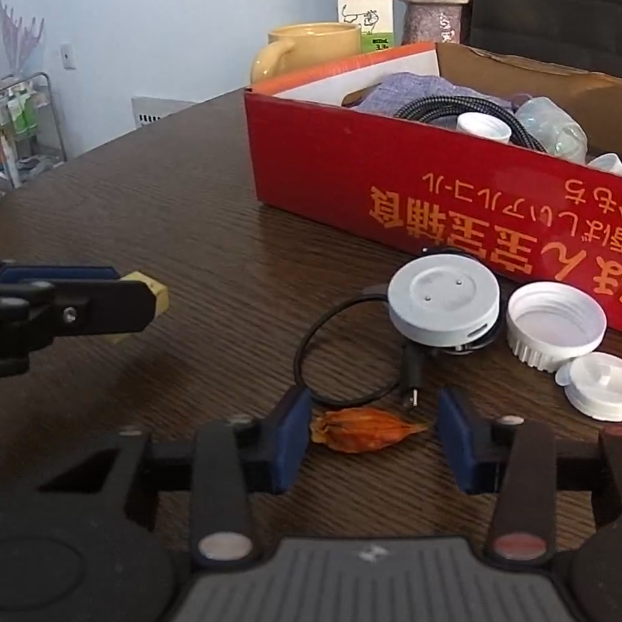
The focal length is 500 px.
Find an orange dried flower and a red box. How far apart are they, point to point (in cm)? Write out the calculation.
Orange dried flower: at (363, 428), depth ≈ 15.3 cm
Red box: at (509, 225), depth ≈ 20.5 cm
Gap in the image plane ≈ 9.2 cm
Depth gap = 20.5 - 15.3 = 5.2 cm
Total distance = sqrt(gap in the image plane^2 + depth gap^2) = sqrt(9.2^2 + 5.2^2) = 10.6 cm
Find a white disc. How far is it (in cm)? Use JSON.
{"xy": [441, 301], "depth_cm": 17.5}
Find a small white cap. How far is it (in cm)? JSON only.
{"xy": [597, 384], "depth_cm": 16.7}
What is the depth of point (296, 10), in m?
0.811
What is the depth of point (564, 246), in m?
0.195
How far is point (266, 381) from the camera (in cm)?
18.4
